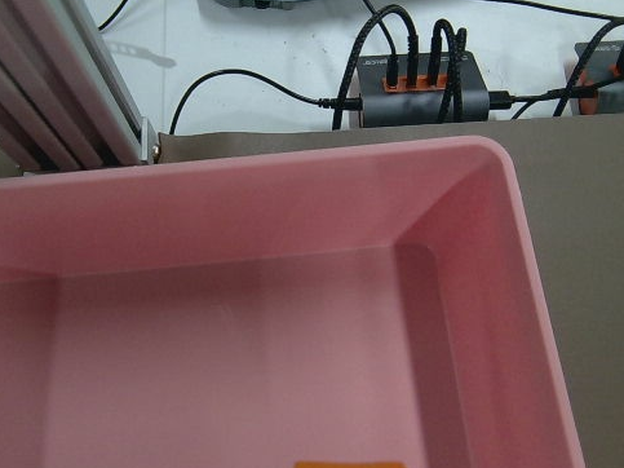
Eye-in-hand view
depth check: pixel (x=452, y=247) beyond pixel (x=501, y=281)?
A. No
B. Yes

B

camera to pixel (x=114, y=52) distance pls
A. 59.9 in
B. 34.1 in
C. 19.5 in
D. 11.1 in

C

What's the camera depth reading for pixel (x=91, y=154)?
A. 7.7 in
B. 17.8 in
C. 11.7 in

C

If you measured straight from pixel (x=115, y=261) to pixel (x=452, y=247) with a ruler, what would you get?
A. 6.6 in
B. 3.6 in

A

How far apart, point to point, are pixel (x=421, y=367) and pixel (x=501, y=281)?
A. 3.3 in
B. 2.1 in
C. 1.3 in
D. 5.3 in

A

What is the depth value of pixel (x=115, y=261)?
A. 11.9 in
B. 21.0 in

A

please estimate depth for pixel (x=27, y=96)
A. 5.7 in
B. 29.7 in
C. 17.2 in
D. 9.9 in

D

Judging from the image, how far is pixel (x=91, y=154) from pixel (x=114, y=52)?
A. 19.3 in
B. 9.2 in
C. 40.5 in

B

